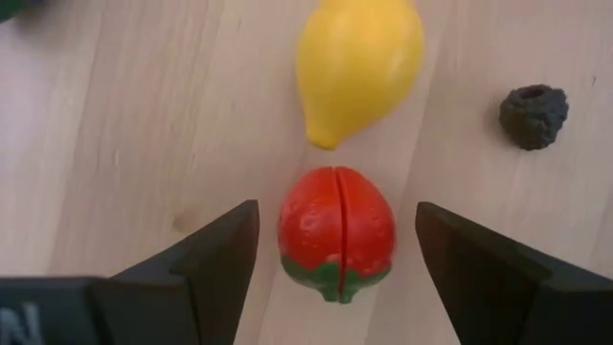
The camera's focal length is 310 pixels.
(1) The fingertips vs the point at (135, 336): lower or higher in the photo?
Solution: higher
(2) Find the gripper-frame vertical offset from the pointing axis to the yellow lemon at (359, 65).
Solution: up: 5.3 centimeters
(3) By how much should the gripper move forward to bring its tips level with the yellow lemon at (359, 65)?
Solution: 0.5 centimeters
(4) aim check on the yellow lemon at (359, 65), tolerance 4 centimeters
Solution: no
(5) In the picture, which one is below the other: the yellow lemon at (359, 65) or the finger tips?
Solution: the finger tips
